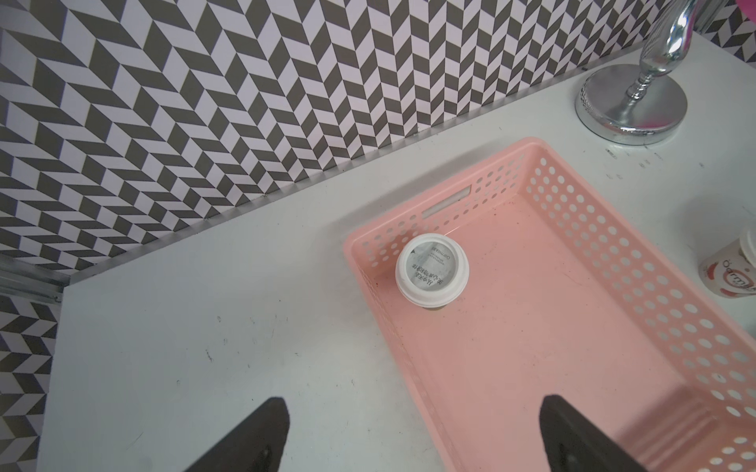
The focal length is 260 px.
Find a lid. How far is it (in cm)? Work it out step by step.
Position in the image: (431, 262)
Edges: (410, 301), (453, 240)
Apparent span = sqrt((453 - 410)**2 + (301 - 240)**2) = 75 px
Real span ~ 7.2 cm
Depth = focal length * real span / apparent span = 260 * 7.2 / 75 = 25.0 cm
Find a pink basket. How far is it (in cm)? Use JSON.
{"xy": [579, 317], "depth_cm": 30.1}
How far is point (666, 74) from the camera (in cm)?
36.2
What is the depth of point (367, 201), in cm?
40.3
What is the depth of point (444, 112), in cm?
45.2
